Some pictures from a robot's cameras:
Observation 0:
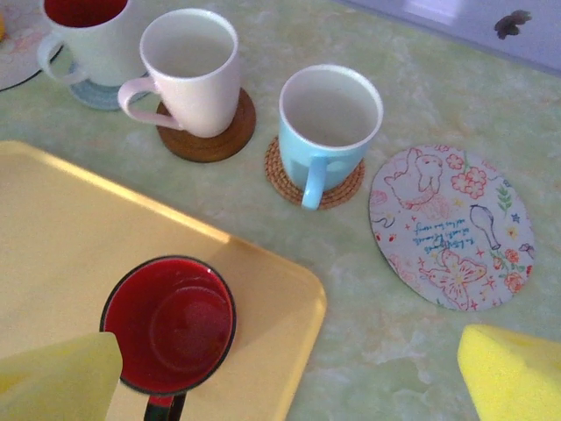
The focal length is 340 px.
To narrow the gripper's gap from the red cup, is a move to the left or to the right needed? left
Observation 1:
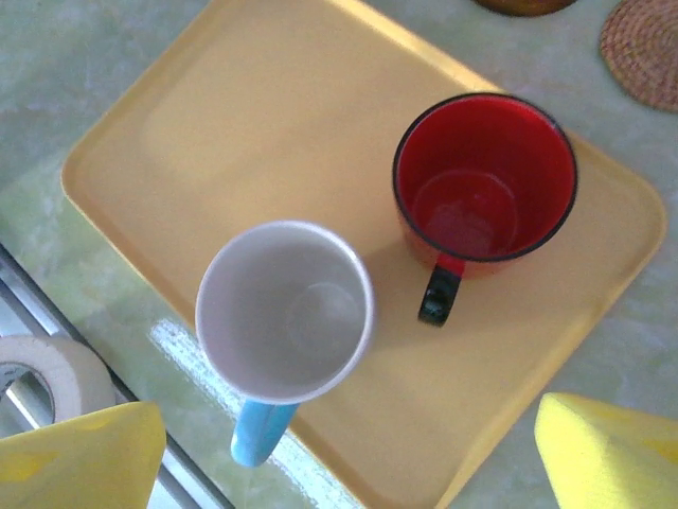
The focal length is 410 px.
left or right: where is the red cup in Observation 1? right
